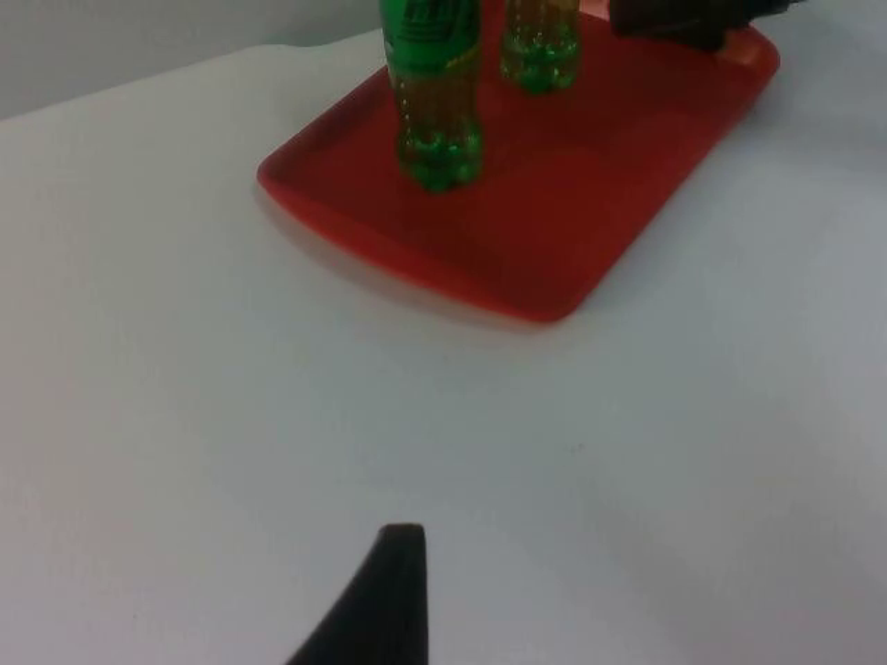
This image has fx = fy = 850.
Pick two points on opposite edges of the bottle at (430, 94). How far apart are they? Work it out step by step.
Real span ≈ 5.2 cm
Edge pixels: (395, 95), (475, 94)
Span in pixels = √((475 - 395)² + (95 - 94)²) = 80 px
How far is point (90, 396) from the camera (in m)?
0.497
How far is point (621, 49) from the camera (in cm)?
70.3
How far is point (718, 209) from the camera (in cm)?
58.0
